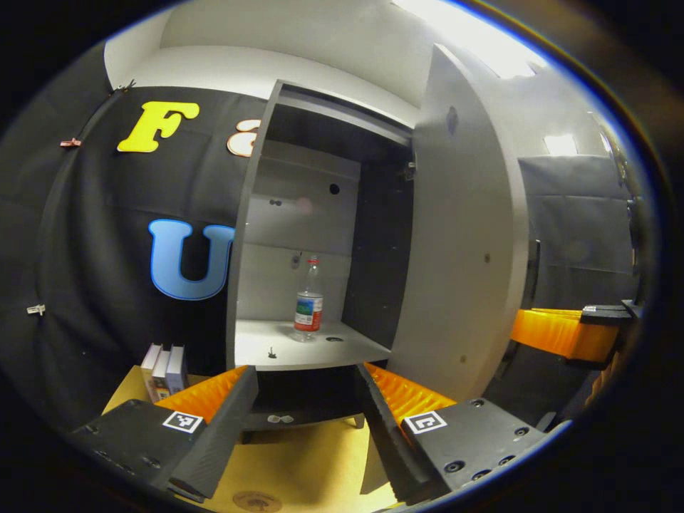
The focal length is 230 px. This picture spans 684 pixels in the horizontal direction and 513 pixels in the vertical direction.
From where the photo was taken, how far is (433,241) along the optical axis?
0.435 metres

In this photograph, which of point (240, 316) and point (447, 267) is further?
point (240, 316)

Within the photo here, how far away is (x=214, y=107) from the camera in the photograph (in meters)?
0.668

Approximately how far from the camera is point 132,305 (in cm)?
51.3

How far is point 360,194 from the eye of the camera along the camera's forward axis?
2.388 ft

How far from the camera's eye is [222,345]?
68.6cm

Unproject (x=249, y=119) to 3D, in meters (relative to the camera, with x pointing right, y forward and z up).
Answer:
(-0.375, 0.765, 0.688)

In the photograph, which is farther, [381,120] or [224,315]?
[224,315]

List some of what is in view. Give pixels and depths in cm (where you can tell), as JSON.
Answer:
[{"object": "clear bottle", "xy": [308, 298]}, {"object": "white shelf", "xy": [279, 350], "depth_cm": 41.7}, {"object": "yellow table", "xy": [293, 463]}, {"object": "grey cabinet", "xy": [251, 235], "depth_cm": 59.2}, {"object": "round wooden coaster", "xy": [256, 499]}]

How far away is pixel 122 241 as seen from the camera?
495 mm

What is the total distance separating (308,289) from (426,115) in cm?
58.1

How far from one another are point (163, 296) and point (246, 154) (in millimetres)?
683

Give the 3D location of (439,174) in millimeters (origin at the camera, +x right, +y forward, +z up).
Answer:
(210, 422, 193)

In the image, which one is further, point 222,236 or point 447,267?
point 222,236

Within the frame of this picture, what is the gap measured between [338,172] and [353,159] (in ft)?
0.243

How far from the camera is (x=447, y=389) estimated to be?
1.065 feet

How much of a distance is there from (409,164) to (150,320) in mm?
957

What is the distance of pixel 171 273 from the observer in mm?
602
